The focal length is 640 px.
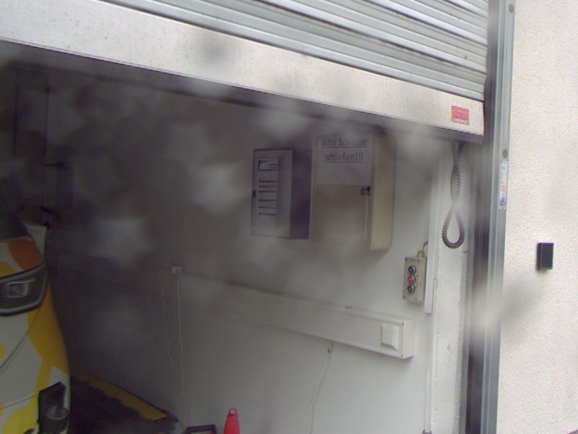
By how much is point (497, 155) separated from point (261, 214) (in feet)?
3.63

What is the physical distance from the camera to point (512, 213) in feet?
7.50

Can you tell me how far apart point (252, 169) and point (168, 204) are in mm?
978

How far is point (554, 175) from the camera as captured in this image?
2.44m

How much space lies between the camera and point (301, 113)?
1581 mm

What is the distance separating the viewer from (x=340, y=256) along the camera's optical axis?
2.54m

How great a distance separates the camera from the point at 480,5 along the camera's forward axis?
2.06 meters

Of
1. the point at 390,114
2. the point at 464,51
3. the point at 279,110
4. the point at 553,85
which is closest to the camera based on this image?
the point at 279,110

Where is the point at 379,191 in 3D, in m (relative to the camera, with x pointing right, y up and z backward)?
(0.34, 0.09, -2.38)

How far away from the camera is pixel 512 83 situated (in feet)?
7.39

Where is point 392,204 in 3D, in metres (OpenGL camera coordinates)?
(0.39, 0.05, -2.37)

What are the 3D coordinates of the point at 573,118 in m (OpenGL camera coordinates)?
(1.19, 0.40, -2.56)

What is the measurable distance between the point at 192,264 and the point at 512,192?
1802mm

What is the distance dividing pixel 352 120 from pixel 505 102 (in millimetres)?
708

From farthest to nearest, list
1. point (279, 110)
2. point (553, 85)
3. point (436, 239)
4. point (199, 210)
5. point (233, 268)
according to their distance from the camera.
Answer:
point (199, 210) → point (233, 268) → point (553, 85) → point (436, 239) → point (279, 110)

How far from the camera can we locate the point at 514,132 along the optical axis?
7.47ft

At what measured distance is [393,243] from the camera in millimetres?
2393

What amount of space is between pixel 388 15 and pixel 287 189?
1.02 m

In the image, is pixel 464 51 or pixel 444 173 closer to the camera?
pixel 464 51

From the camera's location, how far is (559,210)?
8.20 ft

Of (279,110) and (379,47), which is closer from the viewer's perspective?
(279,110)

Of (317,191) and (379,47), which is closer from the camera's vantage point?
(379,47)

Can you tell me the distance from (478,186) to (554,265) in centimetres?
60
